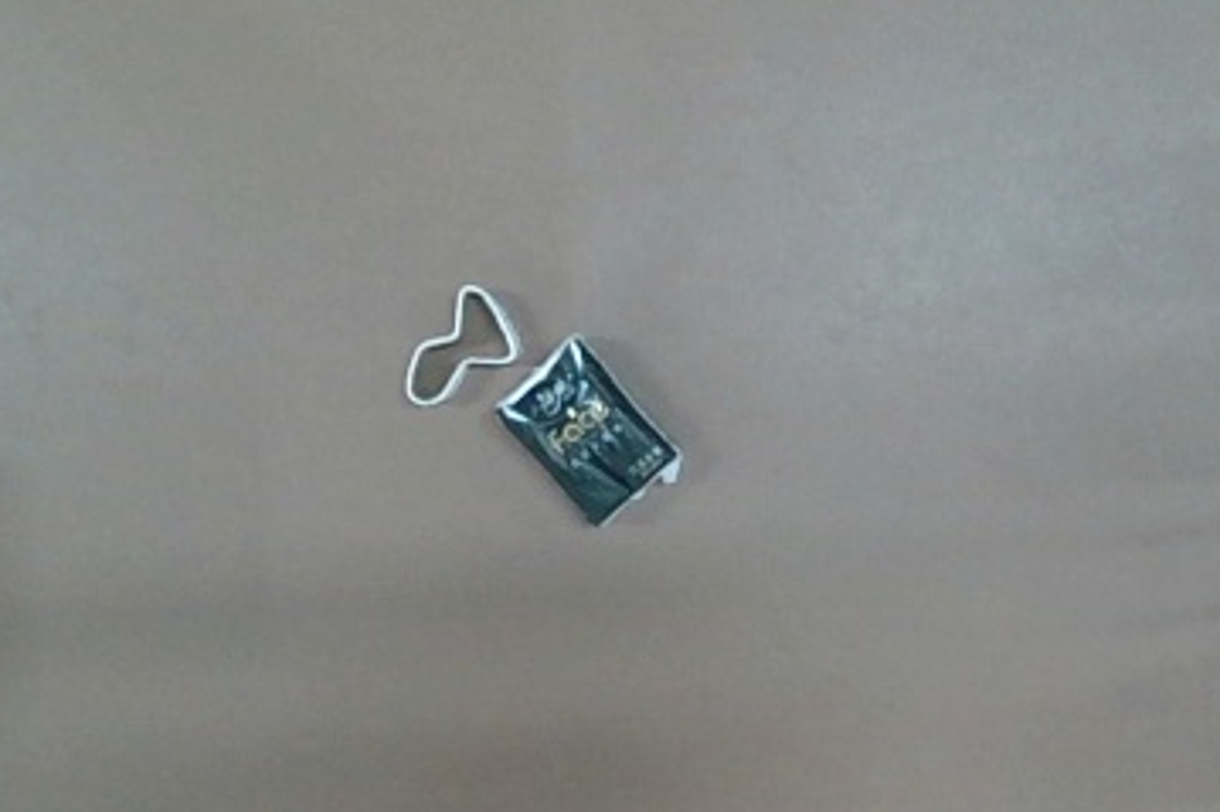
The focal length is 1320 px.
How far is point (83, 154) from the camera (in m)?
0.62
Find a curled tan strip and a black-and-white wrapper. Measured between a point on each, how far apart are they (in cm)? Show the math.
Curled tan strip: at (460, 348), depth ~ 63.0 cm
Black-and-white wrapper: at (593, 429), depth ~ 61.0 cm
Difference in the image plane ~ 7.8 cm
Depth difference = 63.0 - 61.0 = 2.0 cm
Straight-line distance = sqrt(difference in the image plane**2 + depth difference**2) = sqrt(7.8**2 + 2.0**2) = 8.1 cm
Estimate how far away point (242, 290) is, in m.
0.63
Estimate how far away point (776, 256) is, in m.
0.62
